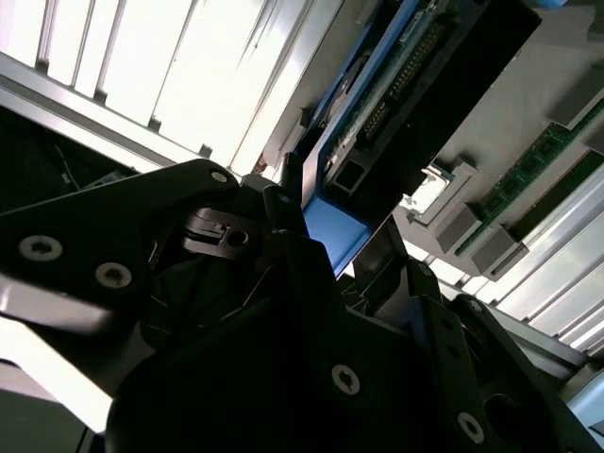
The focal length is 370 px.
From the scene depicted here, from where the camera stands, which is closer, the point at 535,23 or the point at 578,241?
the point at 535,23

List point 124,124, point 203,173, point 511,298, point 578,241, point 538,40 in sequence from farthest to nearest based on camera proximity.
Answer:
1. point 511,298
2. point 578,241
3. point 124,124
4. point 538,40
5. point 203,173

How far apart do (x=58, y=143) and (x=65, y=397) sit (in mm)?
1320

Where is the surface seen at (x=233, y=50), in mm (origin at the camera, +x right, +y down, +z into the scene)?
(-43, -112, 238)

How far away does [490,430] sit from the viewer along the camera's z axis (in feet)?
0.23

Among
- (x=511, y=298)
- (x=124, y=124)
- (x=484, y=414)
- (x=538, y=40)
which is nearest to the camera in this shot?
(x=484, y=414)

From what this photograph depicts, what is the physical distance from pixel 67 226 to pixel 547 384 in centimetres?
12.1

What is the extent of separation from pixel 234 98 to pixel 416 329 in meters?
0.21

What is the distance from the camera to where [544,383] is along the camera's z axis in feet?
0.32

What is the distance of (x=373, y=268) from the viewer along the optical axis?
0.13 m

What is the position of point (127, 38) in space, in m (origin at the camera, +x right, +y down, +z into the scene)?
(-0.111, -0.120, 0.237)

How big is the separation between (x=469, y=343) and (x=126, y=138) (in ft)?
0.85

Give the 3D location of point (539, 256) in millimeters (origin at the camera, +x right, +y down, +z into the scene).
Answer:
(198, 26, 307)

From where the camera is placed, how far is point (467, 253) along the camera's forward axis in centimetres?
29.6

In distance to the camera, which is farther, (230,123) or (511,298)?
(511,298)

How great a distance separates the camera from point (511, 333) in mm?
352

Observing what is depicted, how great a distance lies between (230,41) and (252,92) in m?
0.03

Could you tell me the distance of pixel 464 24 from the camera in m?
0.09

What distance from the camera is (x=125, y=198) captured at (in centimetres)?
8.4

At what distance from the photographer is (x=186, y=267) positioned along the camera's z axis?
0.342ft

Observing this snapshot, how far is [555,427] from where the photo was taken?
0.08 meters

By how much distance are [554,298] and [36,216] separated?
38.4 centimetres

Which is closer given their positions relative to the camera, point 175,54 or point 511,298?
point 175,54
